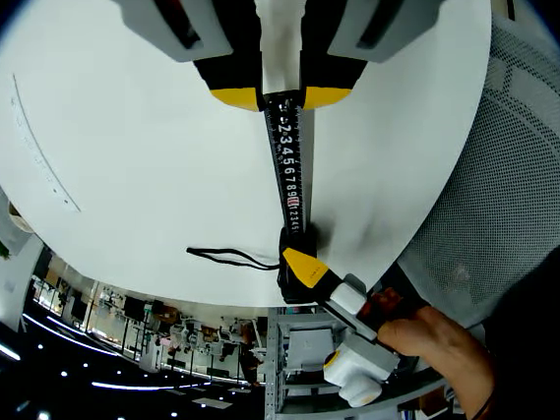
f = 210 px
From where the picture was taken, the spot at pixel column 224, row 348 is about 4.954 m away.
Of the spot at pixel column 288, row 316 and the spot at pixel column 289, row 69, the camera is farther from the spot at pixel column 288, row 316.
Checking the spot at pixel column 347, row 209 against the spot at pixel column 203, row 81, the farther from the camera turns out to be the spot at pixel column 347, row 209.
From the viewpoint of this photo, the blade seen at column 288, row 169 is 0.156 m away.
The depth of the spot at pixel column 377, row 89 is 0.133 m.
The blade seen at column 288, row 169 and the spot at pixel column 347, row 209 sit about 0.120 m from each other.
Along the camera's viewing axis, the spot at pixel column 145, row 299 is 3.754 m out.
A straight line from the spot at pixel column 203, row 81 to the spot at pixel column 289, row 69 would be 0.067 m long.
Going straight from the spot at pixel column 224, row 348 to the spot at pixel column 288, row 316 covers 5.581 m.
